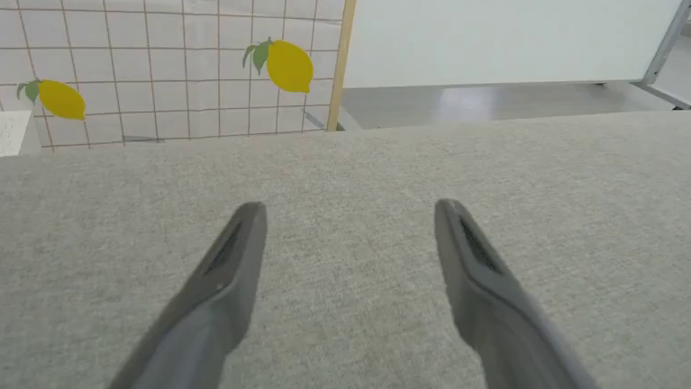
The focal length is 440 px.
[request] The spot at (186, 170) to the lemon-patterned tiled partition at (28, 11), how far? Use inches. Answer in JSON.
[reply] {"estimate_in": 20.0}
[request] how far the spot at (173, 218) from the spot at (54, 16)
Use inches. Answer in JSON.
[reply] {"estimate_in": 21.0}
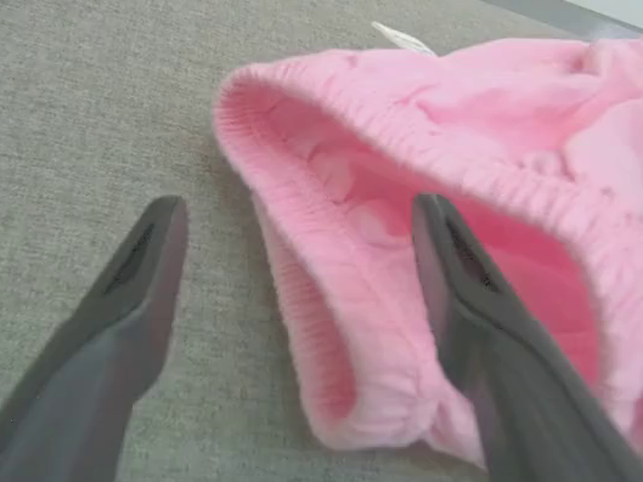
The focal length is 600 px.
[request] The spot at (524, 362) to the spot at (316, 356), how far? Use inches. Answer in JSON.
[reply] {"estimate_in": 2.6}
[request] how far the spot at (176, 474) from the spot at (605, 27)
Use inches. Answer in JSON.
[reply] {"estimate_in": 47.5}
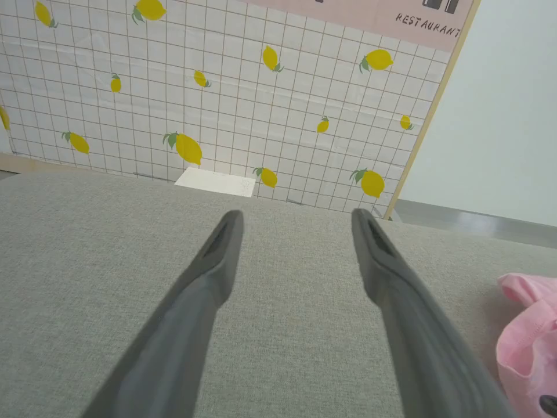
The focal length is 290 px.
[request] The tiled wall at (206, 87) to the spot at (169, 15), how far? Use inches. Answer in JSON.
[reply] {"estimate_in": 7.3}
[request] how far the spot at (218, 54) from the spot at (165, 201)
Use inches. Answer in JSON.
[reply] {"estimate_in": 21.2}
